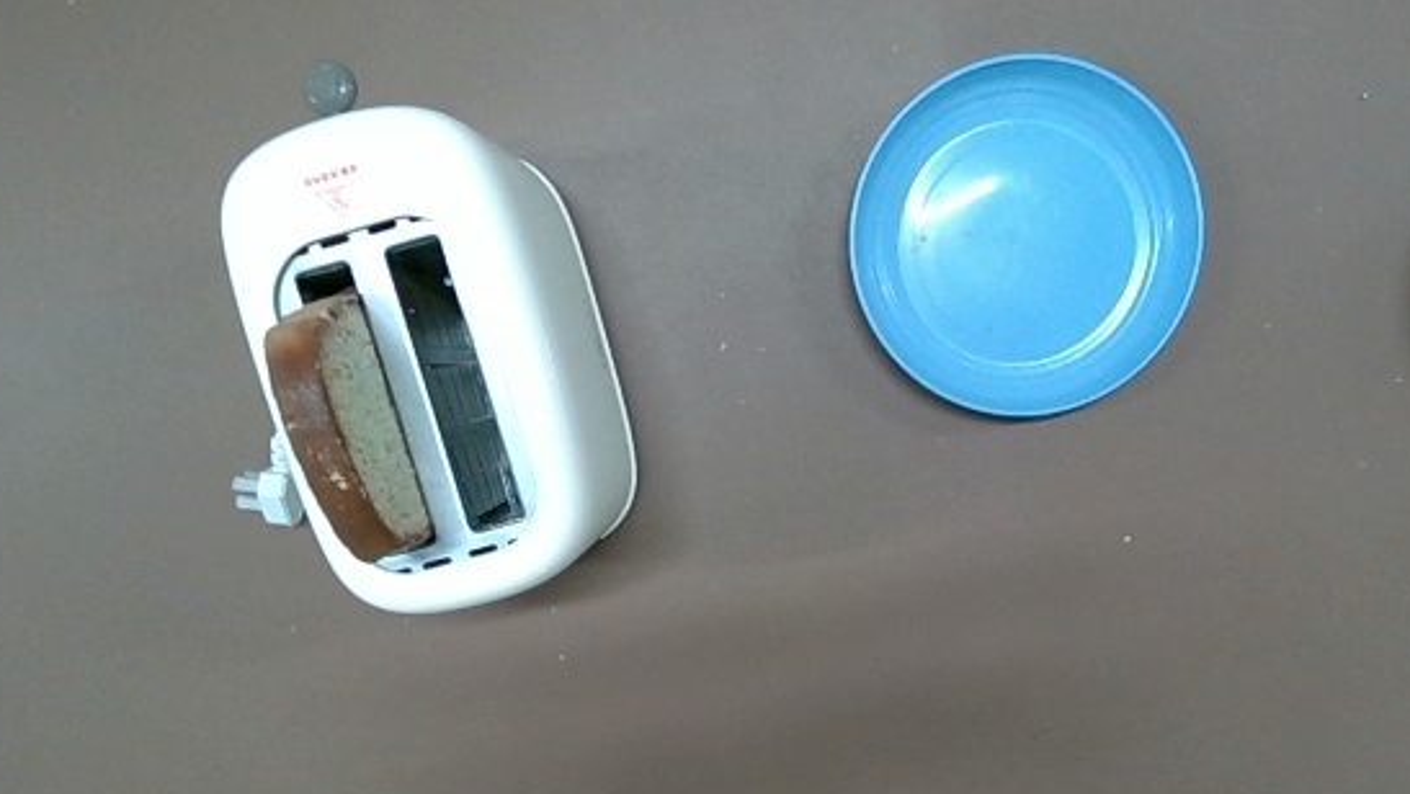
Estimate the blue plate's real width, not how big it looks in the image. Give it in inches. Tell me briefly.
Around 7.8 inches, I'd say.
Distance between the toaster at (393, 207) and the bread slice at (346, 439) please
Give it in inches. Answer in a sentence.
They're about 4.5 inches apart.
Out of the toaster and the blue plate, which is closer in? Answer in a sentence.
The toaster is closest.
